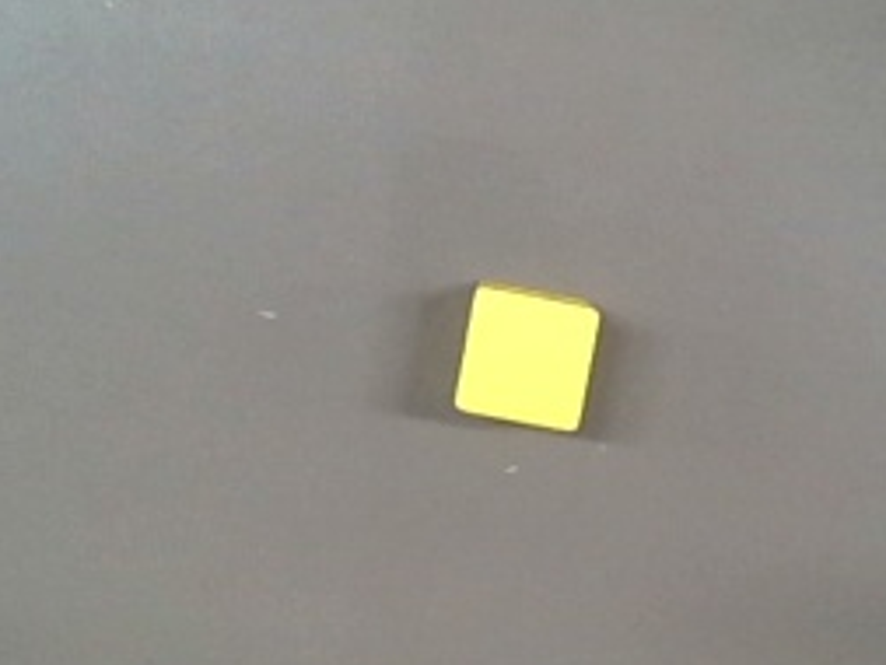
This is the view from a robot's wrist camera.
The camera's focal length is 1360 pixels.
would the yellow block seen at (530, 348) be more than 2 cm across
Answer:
yes
